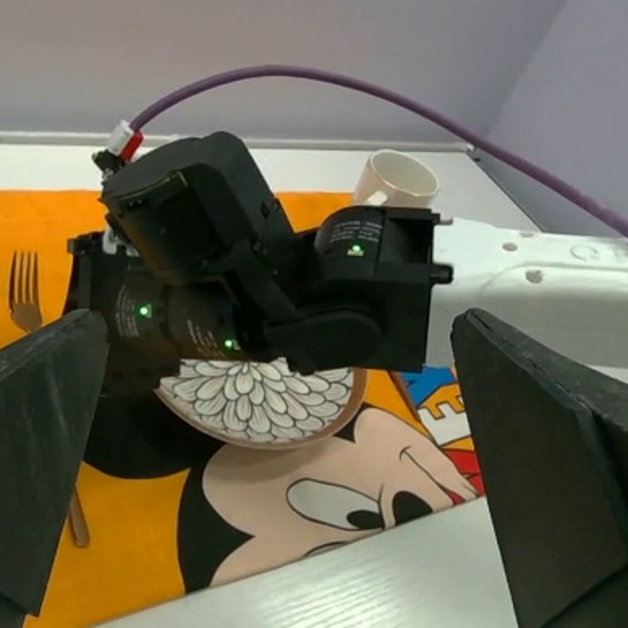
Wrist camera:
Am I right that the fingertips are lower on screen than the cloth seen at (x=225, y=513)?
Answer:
no
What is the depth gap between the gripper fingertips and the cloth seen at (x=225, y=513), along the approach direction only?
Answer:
0.056 metres
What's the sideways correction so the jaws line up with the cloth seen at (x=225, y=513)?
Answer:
0.050 metres left
